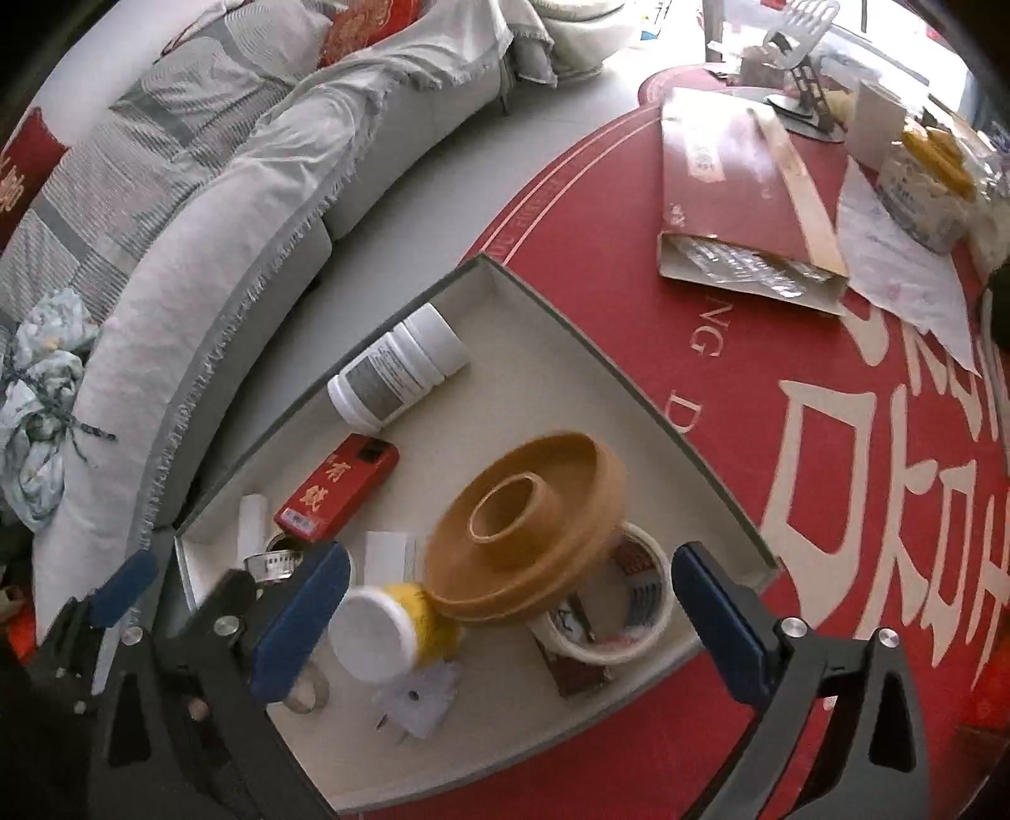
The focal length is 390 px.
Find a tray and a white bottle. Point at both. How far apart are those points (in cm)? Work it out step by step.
Tray: at (558, 378), depth: about 18.9 cm
White bottle: at (398, 373), depth: about 17.6 cm
Gap across the image: about 7.6 cm
Depth gap = 18.9 - 17.6 = 1.3 cm
Straight-line distance = sqrt(gap across the image^2 + depth gap^2) = sqrt(7.6^2 + 1.3^2) = 7.7 cm
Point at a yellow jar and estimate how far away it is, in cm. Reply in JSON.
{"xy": [386, 638], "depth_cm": 10.6}
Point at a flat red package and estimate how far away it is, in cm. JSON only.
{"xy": [726, 190], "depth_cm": 18.8}
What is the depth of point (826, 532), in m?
0.13
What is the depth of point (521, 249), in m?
0.23
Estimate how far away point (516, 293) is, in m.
0.19
